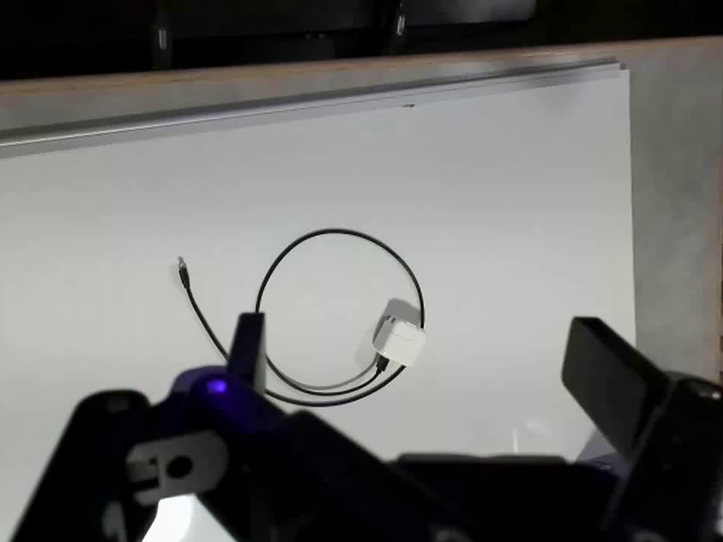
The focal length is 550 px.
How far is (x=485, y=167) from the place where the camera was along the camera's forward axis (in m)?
0.64

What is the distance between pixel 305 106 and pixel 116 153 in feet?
0.62

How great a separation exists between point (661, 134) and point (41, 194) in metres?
0.72

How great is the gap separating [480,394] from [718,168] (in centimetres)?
44.1

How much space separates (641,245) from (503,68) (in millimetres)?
303

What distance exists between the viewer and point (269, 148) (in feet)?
1.80

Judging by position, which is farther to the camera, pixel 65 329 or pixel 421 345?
pixel 421 345

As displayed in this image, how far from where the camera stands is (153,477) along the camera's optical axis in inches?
4.24

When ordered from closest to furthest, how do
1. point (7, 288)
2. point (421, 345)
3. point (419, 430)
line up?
point (7, 288), point (421, 345), point (419, 430)

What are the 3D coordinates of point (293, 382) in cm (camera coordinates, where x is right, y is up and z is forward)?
(-7.5, -12.2, 60.1)

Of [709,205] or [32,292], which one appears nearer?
[32,292]

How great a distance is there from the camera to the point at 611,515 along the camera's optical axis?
0.251 ft

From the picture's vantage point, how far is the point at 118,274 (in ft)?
1.70

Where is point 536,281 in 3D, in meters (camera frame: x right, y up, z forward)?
(0.213, -0.013, 0.695)

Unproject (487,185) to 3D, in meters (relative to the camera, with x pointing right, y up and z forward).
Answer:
(0.143, 0.098, 0.647)

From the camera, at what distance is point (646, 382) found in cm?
13.1

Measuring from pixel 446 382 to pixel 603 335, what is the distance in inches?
21.22

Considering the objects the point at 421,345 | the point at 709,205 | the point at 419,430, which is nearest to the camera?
the point at 421,345

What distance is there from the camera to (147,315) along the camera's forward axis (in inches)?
20.99

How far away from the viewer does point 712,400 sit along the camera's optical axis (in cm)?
11.7

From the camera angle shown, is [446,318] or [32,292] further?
[446,318]

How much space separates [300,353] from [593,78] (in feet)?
1.54

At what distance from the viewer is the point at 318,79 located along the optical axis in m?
0.56
